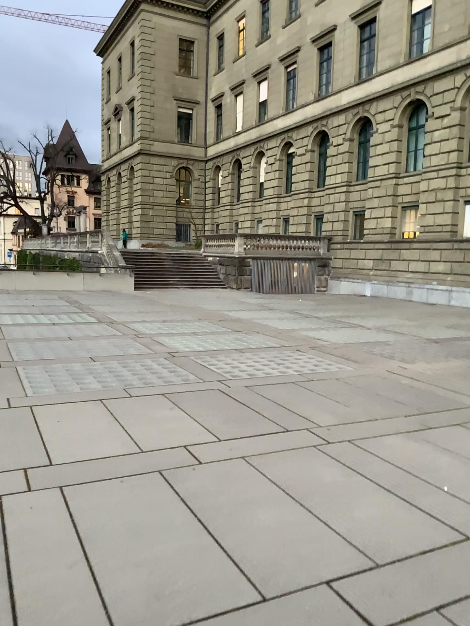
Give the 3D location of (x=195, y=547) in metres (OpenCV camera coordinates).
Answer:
(-0.22, 1.41, 3.02)

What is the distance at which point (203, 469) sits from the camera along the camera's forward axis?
13.5 ft

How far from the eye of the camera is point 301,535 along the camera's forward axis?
3213mm

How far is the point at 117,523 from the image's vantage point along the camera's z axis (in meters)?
3.26

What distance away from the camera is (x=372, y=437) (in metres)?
4.99

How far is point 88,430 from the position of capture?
4.72 metres

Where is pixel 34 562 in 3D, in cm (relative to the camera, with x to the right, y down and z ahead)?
(-107, 138, 279)

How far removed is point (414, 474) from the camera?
420 centimetres

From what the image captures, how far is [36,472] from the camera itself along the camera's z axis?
154 inches

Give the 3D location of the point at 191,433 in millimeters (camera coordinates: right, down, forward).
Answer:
(-404, 1190, 4875)

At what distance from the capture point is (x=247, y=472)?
411 centimetres

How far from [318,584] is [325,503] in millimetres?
940

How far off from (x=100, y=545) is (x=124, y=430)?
1.82 meters

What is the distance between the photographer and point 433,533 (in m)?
3.32
